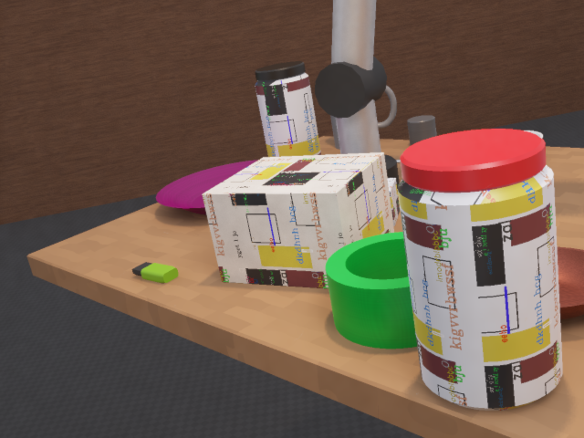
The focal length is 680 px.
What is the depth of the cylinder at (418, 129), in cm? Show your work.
Physical size: about 3.8 cm
Edge pixels: (409, 131), (435, 128)
Apparent size = sqrt((435 - 409)^2 + (131 - 128)^2) = 26 px
Distance from the camera = focal length * physical size / apparent size = 680 * 3.8 / 26 = 99.4 cm
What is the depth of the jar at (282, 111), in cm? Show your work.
Physical size: about 7.4 cm
Edge pixels: (261, 115), (313, 106)
Apparent size = sqrt((313 - 261)^2 + (115 - 106)^2) = 53 px
Distance from the camera = focal length * physical size / apparent size = 680 * 7.4 / 53 = 94.9 cm
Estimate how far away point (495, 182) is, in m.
0.359
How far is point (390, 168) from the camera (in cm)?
82.0
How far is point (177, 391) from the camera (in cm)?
211.8
